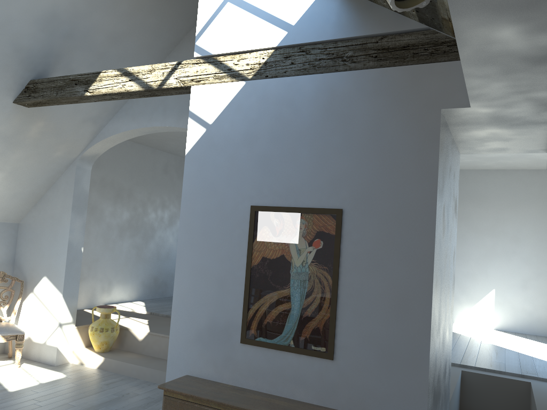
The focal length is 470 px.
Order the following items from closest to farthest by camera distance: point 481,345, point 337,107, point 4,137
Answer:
point 337,107 → point 4,137 → point 481,345

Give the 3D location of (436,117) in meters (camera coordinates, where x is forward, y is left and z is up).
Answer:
(3.12, -1.08, 0.58)

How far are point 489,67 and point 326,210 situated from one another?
1.43m

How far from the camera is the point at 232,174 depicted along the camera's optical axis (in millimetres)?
3771

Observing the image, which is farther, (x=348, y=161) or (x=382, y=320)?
(x=348, y=161)

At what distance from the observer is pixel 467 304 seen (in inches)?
347

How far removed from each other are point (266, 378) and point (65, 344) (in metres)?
3.95

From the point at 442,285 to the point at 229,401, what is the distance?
68.7 inches

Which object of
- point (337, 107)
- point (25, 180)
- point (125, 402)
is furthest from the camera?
point (25, 180)

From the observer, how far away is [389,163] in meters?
3.23

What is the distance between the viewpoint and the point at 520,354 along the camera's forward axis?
258 inches

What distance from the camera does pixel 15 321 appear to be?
656cm

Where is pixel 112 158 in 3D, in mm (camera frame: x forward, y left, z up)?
(8286, 2817, 808)

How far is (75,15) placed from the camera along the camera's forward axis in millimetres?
4701

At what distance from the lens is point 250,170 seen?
12.1 feet

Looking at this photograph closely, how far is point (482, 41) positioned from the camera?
2096 mm

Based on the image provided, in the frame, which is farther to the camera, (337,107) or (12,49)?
(12,49)

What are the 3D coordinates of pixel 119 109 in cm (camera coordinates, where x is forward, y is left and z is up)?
(609, 197, 123)

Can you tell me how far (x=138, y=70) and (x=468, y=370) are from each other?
16.1 ft

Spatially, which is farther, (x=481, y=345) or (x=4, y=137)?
(x=481, y=345)

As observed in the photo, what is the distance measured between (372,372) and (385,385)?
115 millimetres

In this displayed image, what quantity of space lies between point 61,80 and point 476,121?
3.91m

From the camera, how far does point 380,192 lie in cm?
324
